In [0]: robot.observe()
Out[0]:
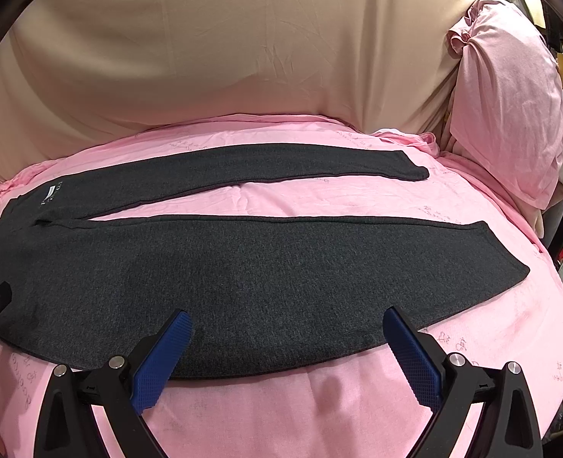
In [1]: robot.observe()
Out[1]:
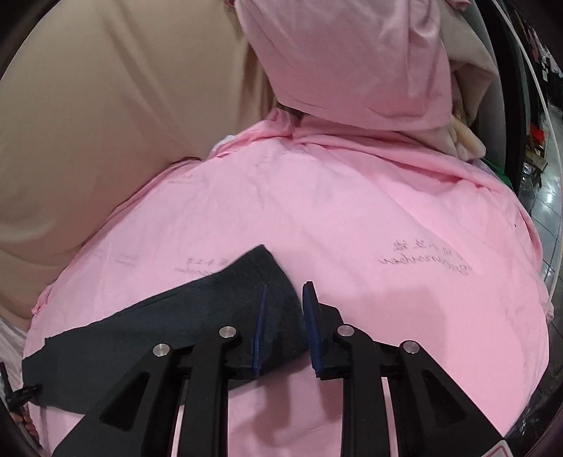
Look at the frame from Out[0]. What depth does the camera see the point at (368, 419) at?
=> 10.5 cm
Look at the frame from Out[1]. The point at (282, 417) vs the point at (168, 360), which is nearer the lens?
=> The point at (168, 360)
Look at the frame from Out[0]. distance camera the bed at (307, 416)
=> 11.1 cm
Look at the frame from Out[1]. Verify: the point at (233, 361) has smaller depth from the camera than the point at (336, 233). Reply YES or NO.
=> YES
